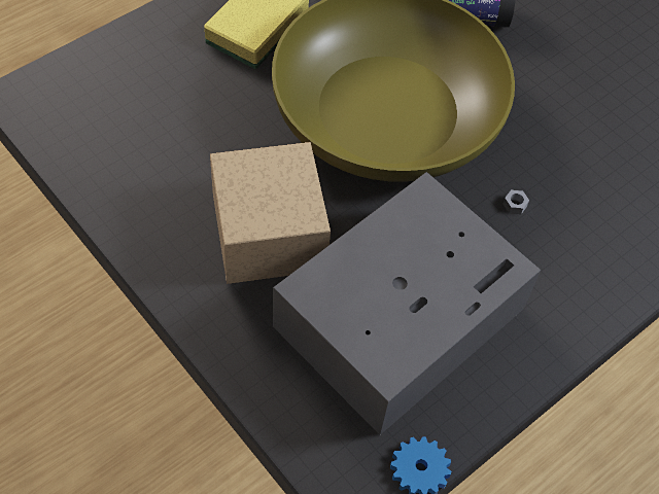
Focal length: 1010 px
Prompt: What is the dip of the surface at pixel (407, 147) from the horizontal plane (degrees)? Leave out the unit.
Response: 0

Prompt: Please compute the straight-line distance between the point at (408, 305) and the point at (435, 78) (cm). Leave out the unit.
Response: 29.7

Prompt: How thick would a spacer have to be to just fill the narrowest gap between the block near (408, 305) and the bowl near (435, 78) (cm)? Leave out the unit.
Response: 0.8

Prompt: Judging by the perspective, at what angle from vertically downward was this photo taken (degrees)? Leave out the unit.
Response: 32

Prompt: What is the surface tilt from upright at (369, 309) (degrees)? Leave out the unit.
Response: 90

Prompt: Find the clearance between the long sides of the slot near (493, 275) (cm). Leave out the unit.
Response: 0.9

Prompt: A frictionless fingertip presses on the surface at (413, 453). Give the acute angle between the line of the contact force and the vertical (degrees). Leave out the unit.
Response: 0

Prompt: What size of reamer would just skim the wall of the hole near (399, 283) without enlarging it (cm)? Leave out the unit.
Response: 1.2

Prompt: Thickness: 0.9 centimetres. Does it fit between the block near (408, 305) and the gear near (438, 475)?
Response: Yes

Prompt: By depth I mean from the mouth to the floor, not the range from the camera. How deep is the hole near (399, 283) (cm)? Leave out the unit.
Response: 0.3

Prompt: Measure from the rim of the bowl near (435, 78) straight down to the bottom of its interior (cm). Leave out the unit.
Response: 5.0

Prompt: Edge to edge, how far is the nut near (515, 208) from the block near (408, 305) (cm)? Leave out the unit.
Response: 6.5

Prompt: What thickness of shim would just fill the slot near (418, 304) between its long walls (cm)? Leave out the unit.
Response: 0.7

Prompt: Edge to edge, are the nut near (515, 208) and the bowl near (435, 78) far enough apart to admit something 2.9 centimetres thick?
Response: Yes

